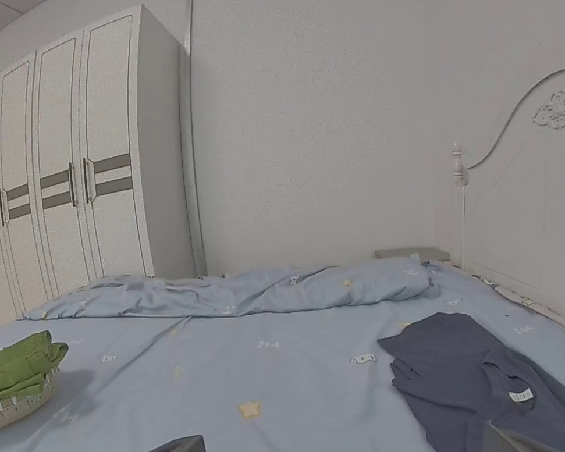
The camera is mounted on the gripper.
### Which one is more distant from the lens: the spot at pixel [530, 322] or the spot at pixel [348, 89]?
the spot at pixel [348, 89]

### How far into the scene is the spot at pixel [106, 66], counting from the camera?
about 154 centimetres

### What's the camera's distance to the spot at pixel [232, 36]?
about 196 centimetres

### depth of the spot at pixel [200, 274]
about 206 centimetres

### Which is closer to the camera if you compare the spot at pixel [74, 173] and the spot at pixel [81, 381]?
the spot at pixel [81, 381]

